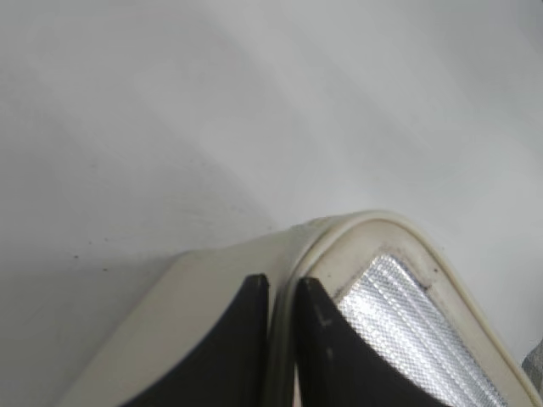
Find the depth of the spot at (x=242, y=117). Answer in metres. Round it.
roughly 0.27 metres
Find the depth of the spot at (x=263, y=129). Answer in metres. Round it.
roughly 0.28 metres
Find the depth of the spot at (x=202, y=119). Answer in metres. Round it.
roughly 0.26 metres
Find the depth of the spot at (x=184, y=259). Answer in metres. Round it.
roughly 0.23 metres
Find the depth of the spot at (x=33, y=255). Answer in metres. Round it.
roughly 0.20 metres
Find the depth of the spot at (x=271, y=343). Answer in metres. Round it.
roughly 0.11 metres
